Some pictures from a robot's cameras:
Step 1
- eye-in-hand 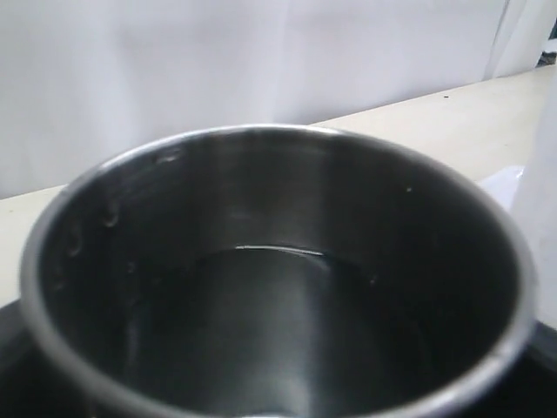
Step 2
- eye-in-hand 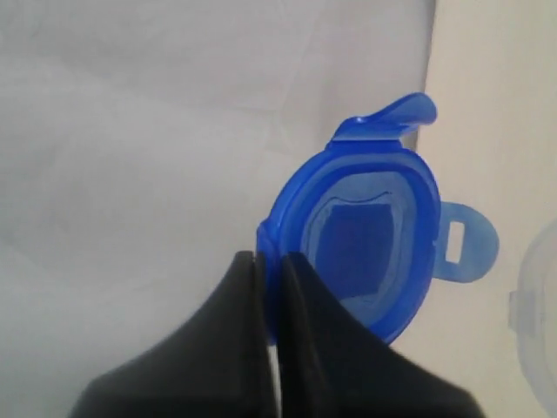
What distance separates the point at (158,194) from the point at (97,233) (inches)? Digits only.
2.6
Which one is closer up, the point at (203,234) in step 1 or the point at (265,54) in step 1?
point at (203,234) in step 1
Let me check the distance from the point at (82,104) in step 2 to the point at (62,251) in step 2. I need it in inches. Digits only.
5.6
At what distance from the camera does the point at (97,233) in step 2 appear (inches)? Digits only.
16.1
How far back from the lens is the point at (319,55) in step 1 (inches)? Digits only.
19.8
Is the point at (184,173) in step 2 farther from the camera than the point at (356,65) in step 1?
no
